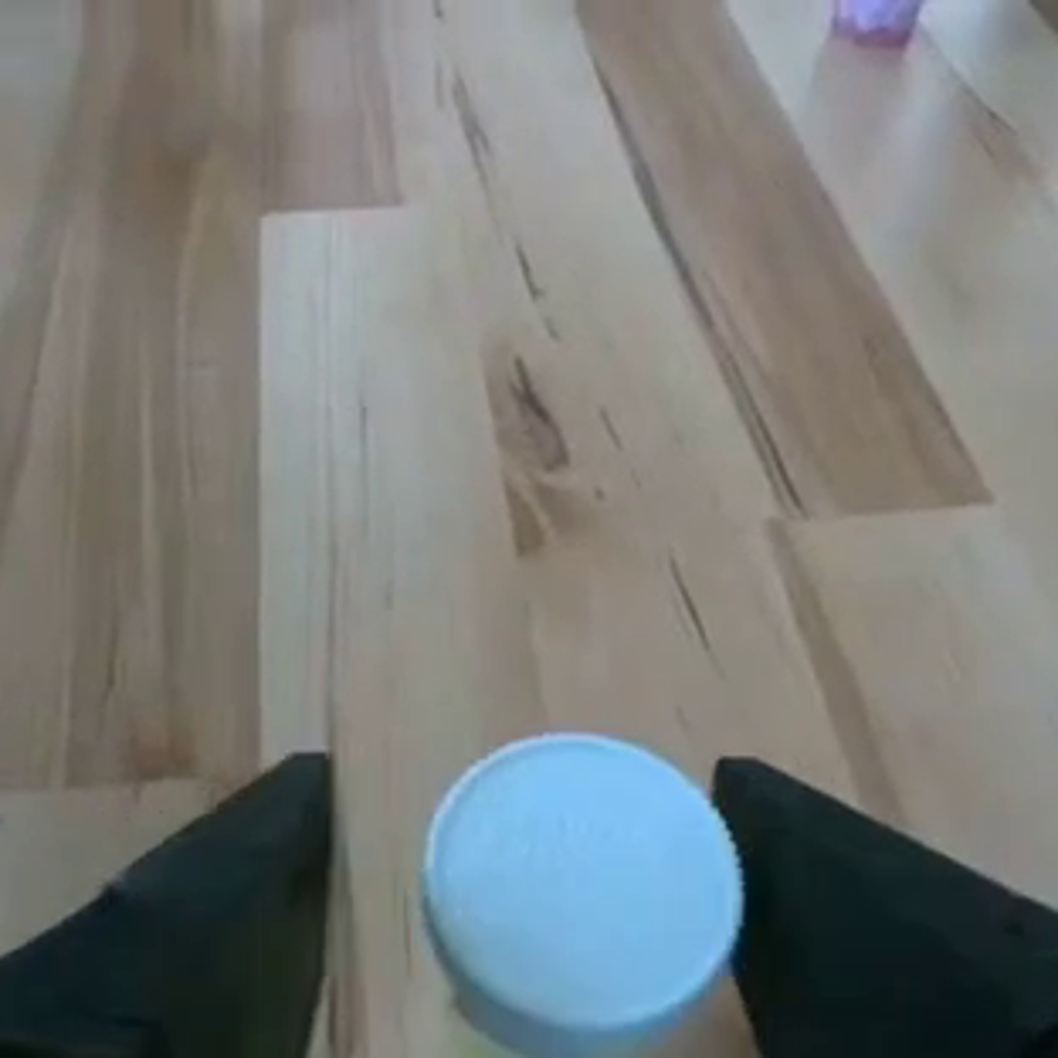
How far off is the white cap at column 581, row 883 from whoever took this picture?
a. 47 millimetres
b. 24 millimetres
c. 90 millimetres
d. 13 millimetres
c.
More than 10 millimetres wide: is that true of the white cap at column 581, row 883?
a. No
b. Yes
b.
